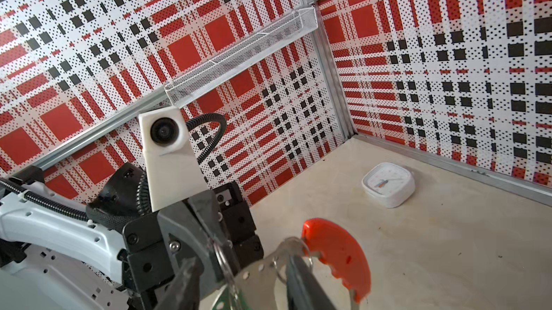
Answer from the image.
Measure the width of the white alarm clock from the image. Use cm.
9.9cm
